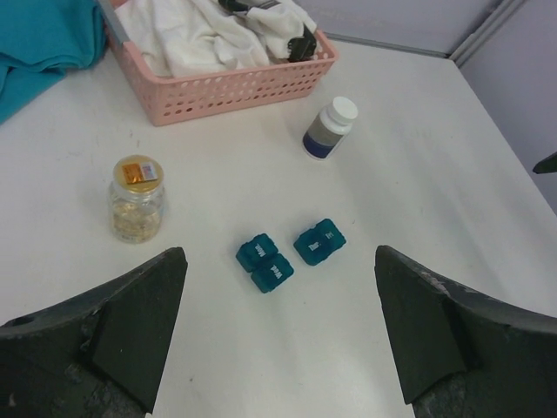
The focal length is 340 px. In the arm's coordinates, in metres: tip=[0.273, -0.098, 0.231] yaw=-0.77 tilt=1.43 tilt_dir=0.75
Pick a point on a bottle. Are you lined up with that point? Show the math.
Bottle: at (332, 125)
Going straight down, the gripper lands at: (199, 340)
Error right in the picture ≈ 0.132 m
Error up in the picture ≈ 0.265 m
Picture right, in the arm's axes = (cos(yaw), sin(yaw)) = (cos(-0.77), sin(-0.77)) = (0.718, -0.696)
Picture up, in the arm's axes = (-sin(yaw), cos(yaw)) = (0.696, 0.718)
Move = error right × picture right + error up × picture up = 0.132 × (0.718, -0.696) + 0.265 × (0.696, 0.718) = (0.279, 0.098) m
Goal = tip + move = (0.273, -0.098) + (0.279, 0.098) = (0.552, 0.000) m
Distance to move = √(0.279² + 0.098²) = 0.296 m
Lined up (within 0.02 m)? 0.296 ≥ 0.02, so no
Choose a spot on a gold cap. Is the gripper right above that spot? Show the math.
Gold cap: at (137, 173)
Going straight down, the gripper lands at: (199, 340)
Error right in the picture ≈ -0.079 m
Error up in the picture ≈ 0.112 m
Picture right, in the arm's axes = (cos(yaw), sin(yaw)) = (cos(-0.77), sin(-0.77)) = (0.718, -0.696)
Picture up, in the arm's axes = (-sin(yaw), cos(yaw)) = (0.696, 0.718)
Move = error right × picture right + error up × picture up = -0.079 × (0.718, -0.696) + 0.112 × (0.696, 0.718) = (0.021, 0.135) m
Goal = tip + move = (0.273, -0.098) + (0.021, 0.135) = (0.294, 0.037) m
Distance to move = √(0.021² + 0.135²) = 0.137 m
Lined up (within 0.02 m)? 0.137 ≥ 0.02, so no
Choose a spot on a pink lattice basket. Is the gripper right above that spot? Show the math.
Pink lattice basket: at (171, 100)
Going straight down, the gripper lands at: (199, 340)
Error right in the picture ≈ -0.070 m
Error up in the picture ≈ 0.251 m
Picture right, in the arm's axes = (cos(yaw), sin(yaw)) = (cos(-0.77), sin(-0.77)) = (0.718, -0.696)
Picture up, in the arm's axes = (-sin(yaw), cos(yaw)) = (0.696, 0.718)
Move = error right × picture right + error up × picture up = -0.070 × (0.718, -0.696) + 0.251 × (0.696, 0.718) = (0.124, 0.229) m
Goal = tip + move = (0.273, -0.098) + (0.124, 0.229) = (0.397, 0.131) m
Distance to move = √(0.124² + 0.229²) = 0.260 m
Lined up (within 0.02 m)? 0.260 ≥ 0.02, so no
